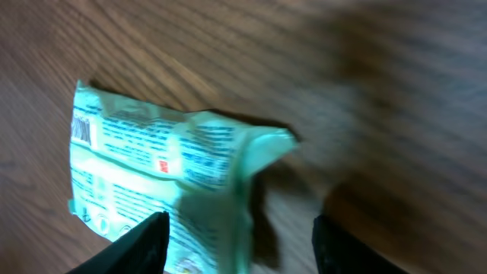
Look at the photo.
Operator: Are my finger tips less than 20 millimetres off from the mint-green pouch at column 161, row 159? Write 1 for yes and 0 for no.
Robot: 0
